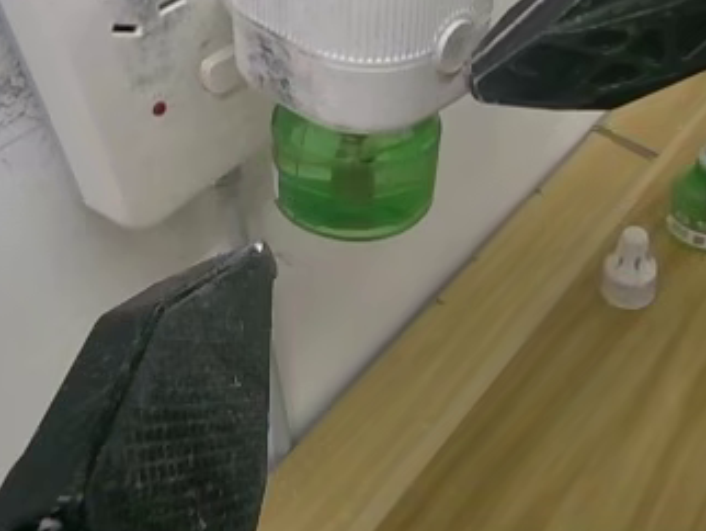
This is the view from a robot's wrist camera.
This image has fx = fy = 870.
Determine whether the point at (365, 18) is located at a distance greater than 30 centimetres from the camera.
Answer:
no
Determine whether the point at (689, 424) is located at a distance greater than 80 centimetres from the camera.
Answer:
no
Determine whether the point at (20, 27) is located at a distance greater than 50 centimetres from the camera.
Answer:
no
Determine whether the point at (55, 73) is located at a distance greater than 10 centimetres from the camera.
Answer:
yes
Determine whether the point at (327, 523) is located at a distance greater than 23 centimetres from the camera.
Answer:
yes
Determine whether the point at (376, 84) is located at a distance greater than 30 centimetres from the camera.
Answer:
no
